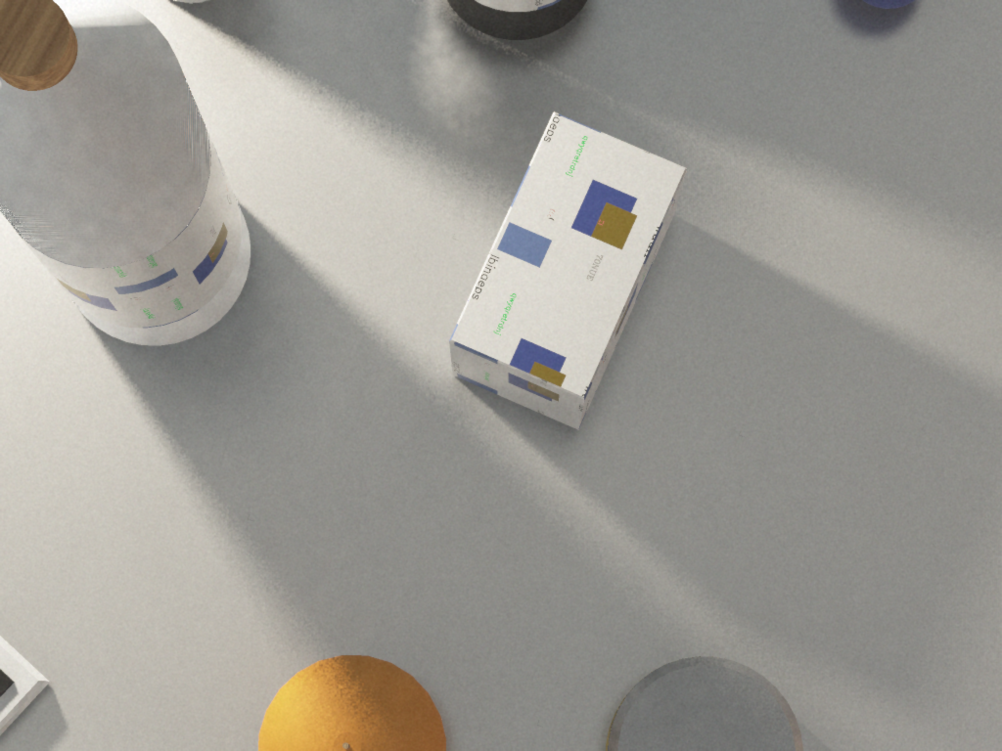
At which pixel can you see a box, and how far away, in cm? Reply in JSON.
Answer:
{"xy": [566, 270], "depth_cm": 102.8}

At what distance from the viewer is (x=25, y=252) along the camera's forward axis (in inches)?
43.74

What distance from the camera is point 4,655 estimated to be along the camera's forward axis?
1.062 meters

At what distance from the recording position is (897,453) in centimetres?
109.3

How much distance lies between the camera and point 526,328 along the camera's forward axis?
102.3 cm

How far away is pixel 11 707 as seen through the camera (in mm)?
1058

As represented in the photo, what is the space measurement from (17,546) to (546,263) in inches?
10.88

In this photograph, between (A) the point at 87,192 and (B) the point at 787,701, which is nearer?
(A) the point at 87,192

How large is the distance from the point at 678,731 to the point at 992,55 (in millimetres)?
356

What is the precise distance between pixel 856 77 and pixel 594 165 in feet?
0.537

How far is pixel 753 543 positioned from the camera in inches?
42.74

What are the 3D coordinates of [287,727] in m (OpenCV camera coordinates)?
(-0.090, 0.148, 1.004)

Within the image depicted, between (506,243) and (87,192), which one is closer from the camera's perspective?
(87,192)

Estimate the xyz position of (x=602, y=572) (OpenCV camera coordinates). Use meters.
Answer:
(0.046, 0.089, 1.083)

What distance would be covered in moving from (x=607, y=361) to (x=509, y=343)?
72 millimetres

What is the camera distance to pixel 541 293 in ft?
3.365

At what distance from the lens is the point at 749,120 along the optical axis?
112.3 centimetres

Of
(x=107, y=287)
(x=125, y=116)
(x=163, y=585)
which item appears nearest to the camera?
(x=125, y=116)
